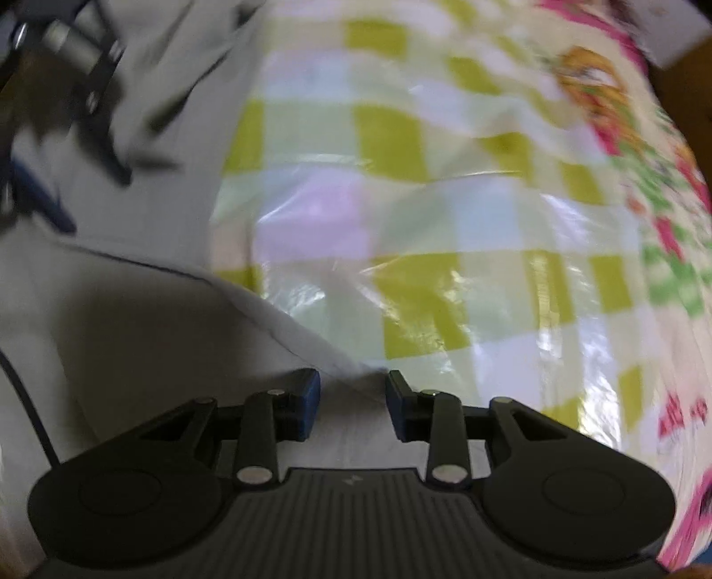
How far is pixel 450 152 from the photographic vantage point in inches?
8.34

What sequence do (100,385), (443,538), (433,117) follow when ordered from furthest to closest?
1. (433,117)
2. (100,385)
3. (443,538)

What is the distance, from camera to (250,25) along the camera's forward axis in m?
0.163

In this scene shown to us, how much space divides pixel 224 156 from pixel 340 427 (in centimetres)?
14.9

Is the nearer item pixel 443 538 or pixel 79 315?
pixel 443 538

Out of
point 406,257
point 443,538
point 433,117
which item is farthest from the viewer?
point 433,117

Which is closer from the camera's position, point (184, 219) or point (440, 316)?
point (184, 219)

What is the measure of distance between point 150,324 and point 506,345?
19.7cm

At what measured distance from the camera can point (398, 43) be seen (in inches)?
8.08

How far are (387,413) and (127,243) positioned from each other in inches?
6.04

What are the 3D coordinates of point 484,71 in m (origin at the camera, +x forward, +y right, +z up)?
(0.258, 0.135, 0.230)

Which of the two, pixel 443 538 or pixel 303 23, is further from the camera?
pixel 303 23

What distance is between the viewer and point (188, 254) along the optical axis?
0.146m

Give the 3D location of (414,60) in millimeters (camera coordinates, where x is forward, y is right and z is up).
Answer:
(217, 51, 195)

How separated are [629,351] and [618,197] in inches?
6.58

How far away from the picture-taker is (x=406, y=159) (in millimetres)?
195

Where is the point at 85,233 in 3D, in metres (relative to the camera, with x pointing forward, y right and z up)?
(0.124, -0.132, 0.033)

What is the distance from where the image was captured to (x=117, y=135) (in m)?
0.128

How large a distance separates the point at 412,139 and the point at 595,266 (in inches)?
7.69

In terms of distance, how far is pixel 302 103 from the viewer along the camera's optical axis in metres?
0.173

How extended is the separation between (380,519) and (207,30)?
0.248 meters

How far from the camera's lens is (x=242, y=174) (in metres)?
0.156

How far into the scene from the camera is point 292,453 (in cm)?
14.0
